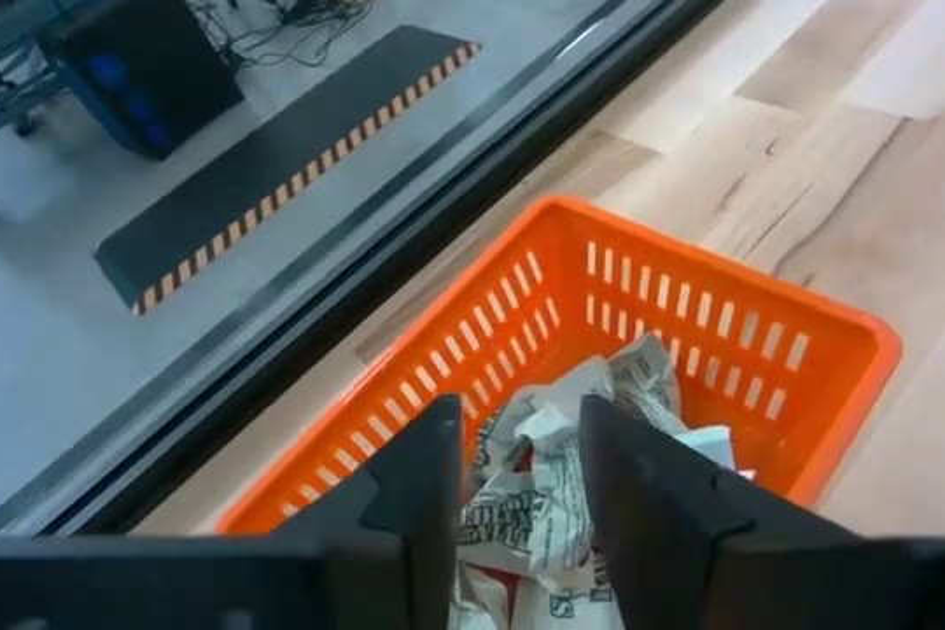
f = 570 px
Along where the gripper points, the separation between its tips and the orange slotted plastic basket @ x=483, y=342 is 3.3 inches.
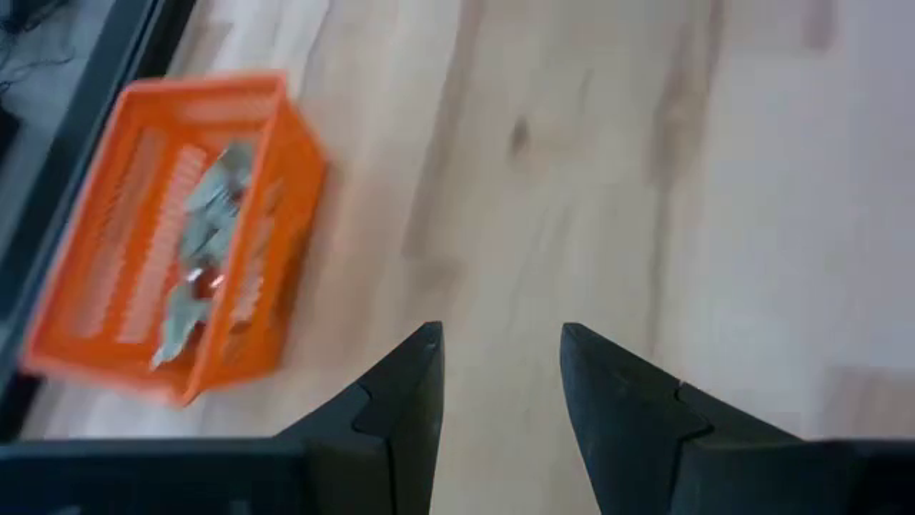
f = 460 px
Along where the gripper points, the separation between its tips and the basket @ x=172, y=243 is 6.3 inches.
